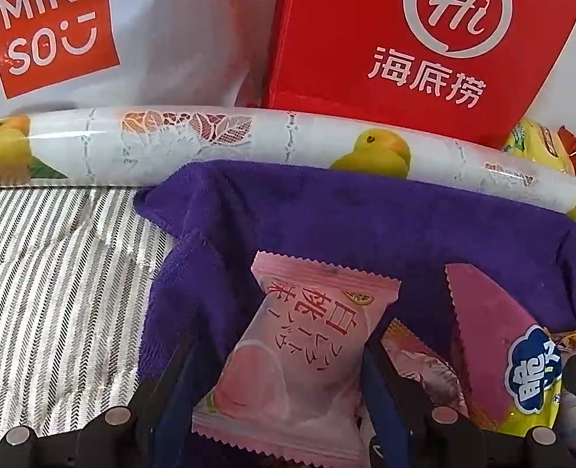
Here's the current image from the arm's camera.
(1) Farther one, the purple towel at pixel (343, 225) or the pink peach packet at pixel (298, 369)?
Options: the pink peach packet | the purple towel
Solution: the purple towel
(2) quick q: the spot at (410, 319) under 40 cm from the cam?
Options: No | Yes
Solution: Yes
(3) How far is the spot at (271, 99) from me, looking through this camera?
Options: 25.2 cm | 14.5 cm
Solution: 25.2 cm
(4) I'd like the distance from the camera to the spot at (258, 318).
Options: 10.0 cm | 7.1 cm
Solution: 10.0 cm
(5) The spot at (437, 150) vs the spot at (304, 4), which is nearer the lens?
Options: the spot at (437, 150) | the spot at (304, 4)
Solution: the spot at (304, 4)
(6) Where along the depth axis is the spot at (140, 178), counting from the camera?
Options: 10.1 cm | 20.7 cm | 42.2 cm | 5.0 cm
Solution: 20.7 cm
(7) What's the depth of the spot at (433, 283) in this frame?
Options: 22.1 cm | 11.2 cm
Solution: 22.1 cm
